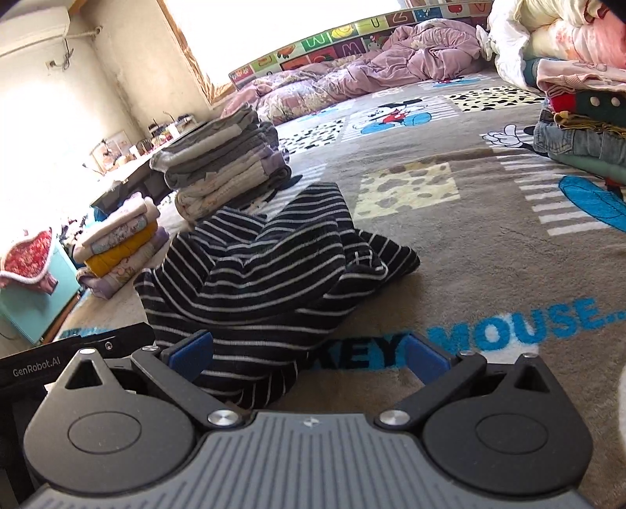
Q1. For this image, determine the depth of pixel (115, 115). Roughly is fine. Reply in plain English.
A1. Relative to the camera, pixel (115, 115) sits at a depth of 173 centimeters.

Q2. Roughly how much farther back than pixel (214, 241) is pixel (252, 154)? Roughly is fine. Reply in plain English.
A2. The depth of pixel (252, 154) exceeds that of pixel (214, 241) by 30 centimeters.

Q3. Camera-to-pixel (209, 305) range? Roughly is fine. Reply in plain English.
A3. From the viewpoint of this photo, pixel (209, 305) is 21 centimeters away.

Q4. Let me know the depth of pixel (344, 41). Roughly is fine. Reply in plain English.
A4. The picture puts pixel (344, 41) at a depth of 133 centimeters.

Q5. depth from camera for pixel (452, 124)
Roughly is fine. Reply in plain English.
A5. The depth of pixel (452, 124) is 52 centimeters.

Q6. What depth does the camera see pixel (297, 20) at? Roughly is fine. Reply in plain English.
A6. In camera coordinates, pixel (297, 20) has a depth of 134 centimeters.

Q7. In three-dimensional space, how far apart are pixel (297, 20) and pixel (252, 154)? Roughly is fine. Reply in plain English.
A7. distance from pixel (297, 20) to pixel (252, 154) is roughly 152 centimeters

